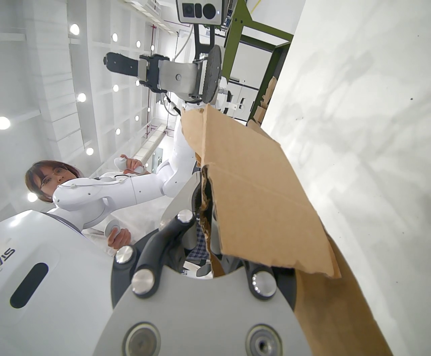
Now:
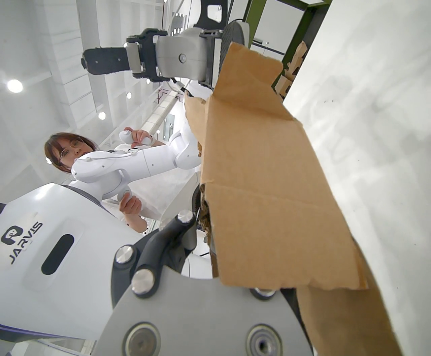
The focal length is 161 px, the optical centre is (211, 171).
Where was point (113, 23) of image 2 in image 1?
[105, 67]
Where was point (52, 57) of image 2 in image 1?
[42, 96]
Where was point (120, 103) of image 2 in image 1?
[109, 139]
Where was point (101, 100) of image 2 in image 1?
[90, 136]
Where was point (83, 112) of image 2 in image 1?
[70, 148]
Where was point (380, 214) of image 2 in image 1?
[361, 209]
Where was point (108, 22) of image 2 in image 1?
[100, 66]
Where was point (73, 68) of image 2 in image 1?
[63, 106]
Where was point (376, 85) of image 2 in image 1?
[335, 98]
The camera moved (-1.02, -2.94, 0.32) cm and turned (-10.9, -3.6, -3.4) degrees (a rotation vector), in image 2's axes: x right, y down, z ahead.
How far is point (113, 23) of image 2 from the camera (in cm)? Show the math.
In image 1: (105, 67)
Lens distortion: too large to triangulate
Depth ≈ 390.0 cm
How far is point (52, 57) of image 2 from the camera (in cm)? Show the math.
In image 1: (42, 96)
Lens distortion: too large to triangulate
Depth ≈ 304.5 cm
